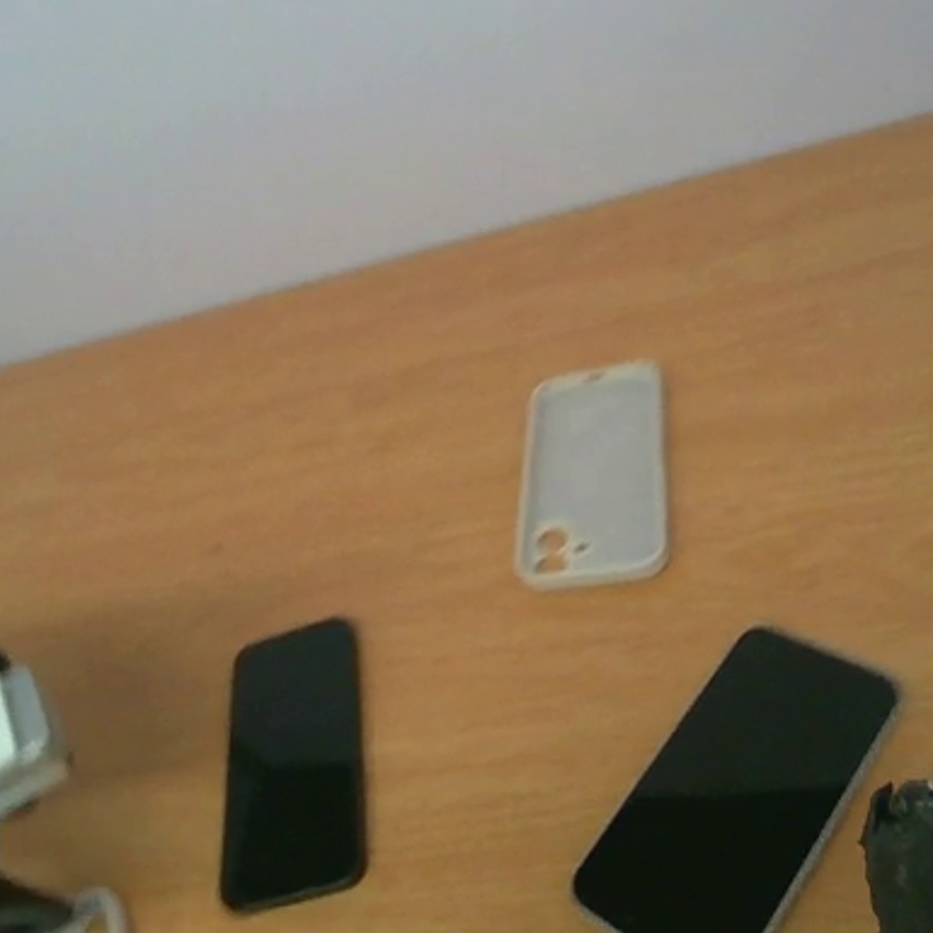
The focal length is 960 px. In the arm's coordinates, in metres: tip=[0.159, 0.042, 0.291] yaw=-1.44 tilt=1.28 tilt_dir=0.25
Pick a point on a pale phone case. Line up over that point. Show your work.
Pale phone case: at (594, 468)
Where the gripper would land: below the image
Gap right in the image ~ -0.006 m
Gap up in the image ~ 0.338 m
Image right, in the arm's axes = (cos(yaw), sin(yaw)) = (cos(-1.44), sin(-1.44)) = (0.130, -0.991)
Image up, in the arm's axes = (-sin(yaw), cos(yaw)) = (0.991, 0.130)
Move = gap right * image right + gap up * image up = -0.006 * (0.130, -0.991) + 0.338 * (0.991, 0.130) = (0.334, 0.050) m
Target = tip + move = (0.159, 0.042) + (0.334, 0.050) = (0.493, 0.092) m
Distance to move = sqrt(0.334**2 + 0.050**2) = 0.338 m
Already lined up (within 0.02 m)? 0.338 >= 0.02, so no
